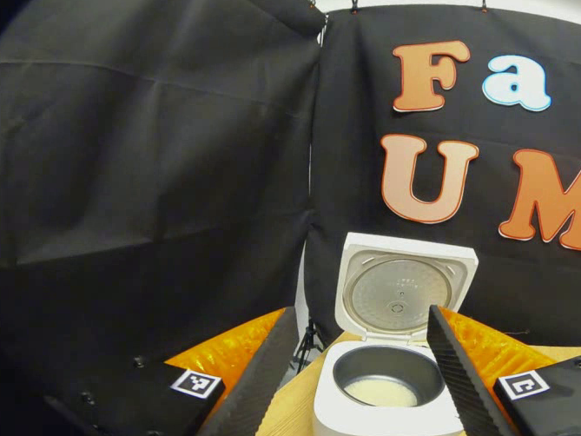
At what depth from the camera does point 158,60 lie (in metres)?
0.511

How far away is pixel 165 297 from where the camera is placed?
0.666m

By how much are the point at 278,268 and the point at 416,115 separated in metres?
0.798

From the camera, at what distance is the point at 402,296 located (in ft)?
1.499

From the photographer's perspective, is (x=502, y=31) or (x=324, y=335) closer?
(x=502, y=31)

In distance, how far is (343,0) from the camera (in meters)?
0.901

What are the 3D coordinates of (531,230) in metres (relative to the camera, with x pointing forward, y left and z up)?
(0.611, -0.722, -0.061)

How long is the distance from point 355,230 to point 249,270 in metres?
0.433

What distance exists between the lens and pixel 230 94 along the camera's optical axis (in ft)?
2.335

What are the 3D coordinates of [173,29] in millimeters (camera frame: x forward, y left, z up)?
(499, 340, 503)

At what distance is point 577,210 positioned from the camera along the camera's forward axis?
0.500 meters

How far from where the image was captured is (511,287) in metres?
0.669

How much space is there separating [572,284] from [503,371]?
0.950 meters

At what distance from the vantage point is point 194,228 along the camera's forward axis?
2.350 feet

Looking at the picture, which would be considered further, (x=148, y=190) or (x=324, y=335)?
(x=324, y=335)

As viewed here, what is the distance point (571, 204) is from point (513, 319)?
0.487 m

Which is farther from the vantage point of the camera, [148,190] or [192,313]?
[192,313]
